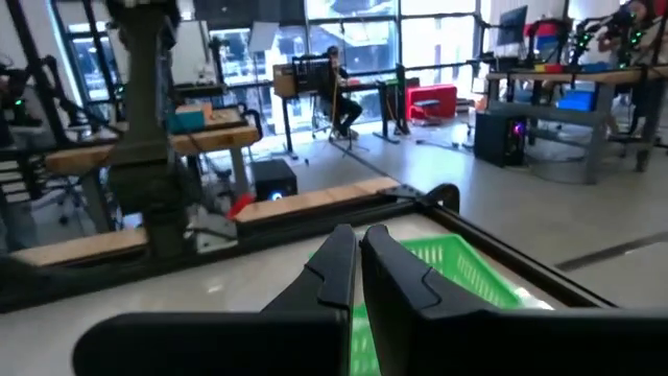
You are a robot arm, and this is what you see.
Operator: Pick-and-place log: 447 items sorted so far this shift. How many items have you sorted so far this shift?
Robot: 447 items
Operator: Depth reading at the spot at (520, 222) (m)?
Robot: 2.14
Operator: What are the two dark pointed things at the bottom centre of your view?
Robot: Gripper fingers
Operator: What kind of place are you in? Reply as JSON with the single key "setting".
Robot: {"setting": "indoor lab or workshop"}
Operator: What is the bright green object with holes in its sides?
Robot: A plastic basket
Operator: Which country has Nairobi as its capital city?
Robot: Kenya
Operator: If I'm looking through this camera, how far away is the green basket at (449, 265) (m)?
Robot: 0.35
